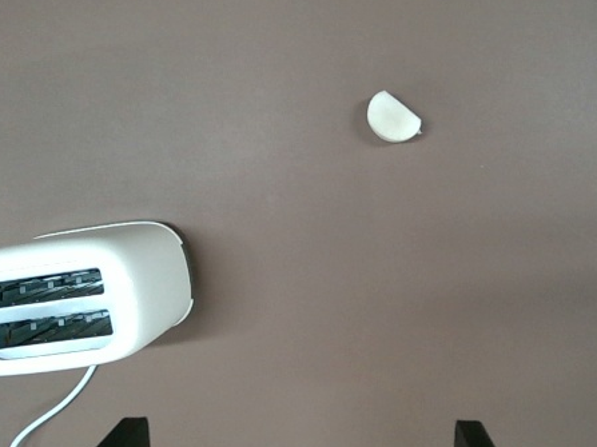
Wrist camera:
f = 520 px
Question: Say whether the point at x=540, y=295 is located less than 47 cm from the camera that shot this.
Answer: no

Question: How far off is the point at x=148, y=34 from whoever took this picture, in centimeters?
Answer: Close to 64.7 cm.

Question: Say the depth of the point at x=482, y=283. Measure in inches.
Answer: About 24.5 in from the camera.

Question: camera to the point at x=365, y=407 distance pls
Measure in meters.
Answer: Roughly 0.654 m.

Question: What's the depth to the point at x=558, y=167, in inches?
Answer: 23.6 in from the camera.

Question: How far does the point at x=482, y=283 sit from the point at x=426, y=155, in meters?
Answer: It's about 0.172 m.

